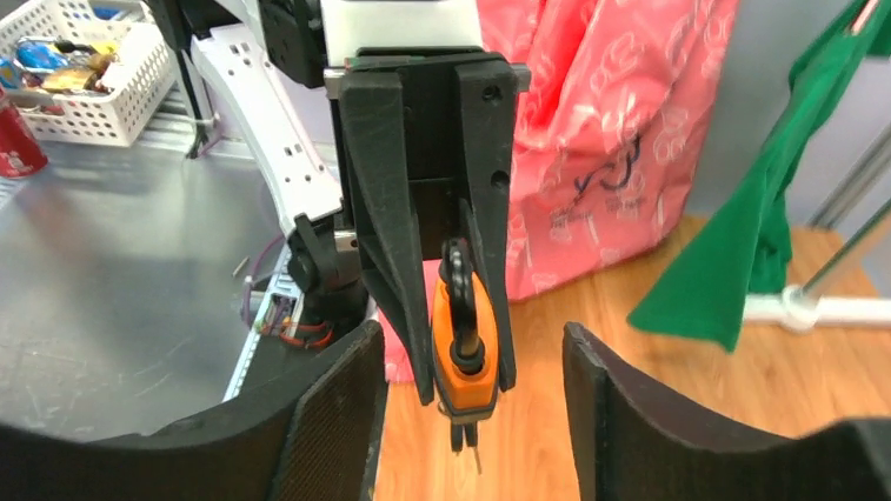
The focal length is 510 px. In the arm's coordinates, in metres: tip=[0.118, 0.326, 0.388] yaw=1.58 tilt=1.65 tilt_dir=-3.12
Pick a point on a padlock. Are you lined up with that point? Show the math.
Padlock: at (461, 347)
Spot straight below the gripper: (474, 334)
Error right in the image ≈ -0.003 m
Error up in the image ≈ -0.001 m
Image right, in the arm's axes = (cos(yaw), sin(yaw)) = (cos(1.58), sin(1.58)) = (-0.009, 1.000)
Image up, in the arm's axes = (-sin(yaw), cos(yaw)) = (-1.000, -0.009)
Move = error right * image right + error up * image up = -0.003 * (-0.009, 1.000) + (-0.001) * (-1.000, -0.009) = (0.001, -0.003) m
Target = tip + move = (0.118, 0.326) + (0.001, -0.003) = (0.119, 0.323) m
Distance to move = sqrt(0.001^2 + (-0.003)^2) = 0.003 m
Lined up (within 0.02 m)? 0.003 < 0.02, so yes
